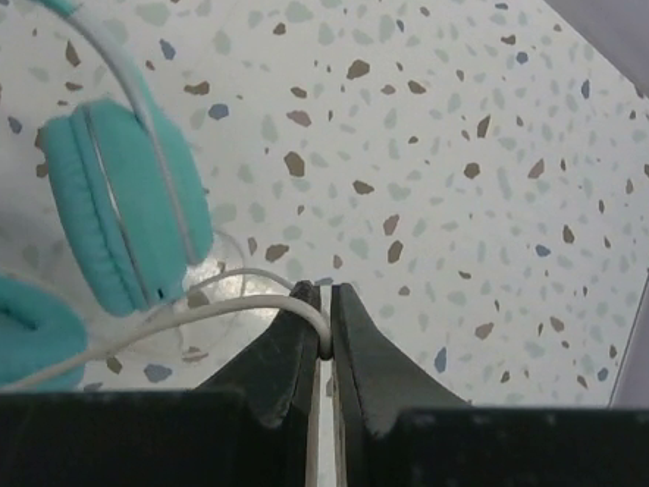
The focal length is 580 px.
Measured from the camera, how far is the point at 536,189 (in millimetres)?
560

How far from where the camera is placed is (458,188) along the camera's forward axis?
1.706ft

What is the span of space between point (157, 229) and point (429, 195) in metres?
0.32

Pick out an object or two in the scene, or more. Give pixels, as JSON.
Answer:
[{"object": "cable", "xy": [188, 319]}]

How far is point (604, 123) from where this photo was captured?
606 mm

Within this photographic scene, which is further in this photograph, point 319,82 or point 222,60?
point 319,82

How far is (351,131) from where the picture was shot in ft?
1.56

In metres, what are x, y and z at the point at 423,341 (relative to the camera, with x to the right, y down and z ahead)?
(0.085, 0.083, 0.496)

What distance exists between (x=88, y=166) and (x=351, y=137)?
289mm

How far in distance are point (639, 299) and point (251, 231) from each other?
17.17 inches

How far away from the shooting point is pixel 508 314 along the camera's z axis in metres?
0.54

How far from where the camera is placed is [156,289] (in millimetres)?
234

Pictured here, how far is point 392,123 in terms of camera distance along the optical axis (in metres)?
0.49

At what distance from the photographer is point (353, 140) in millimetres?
477

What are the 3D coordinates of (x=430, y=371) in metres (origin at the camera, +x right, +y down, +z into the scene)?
(0.091, 0.110, 0.498)

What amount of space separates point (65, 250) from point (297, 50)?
23.2 cm

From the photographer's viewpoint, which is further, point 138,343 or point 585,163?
point 585,163

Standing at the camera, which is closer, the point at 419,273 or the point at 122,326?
the point at 122,326
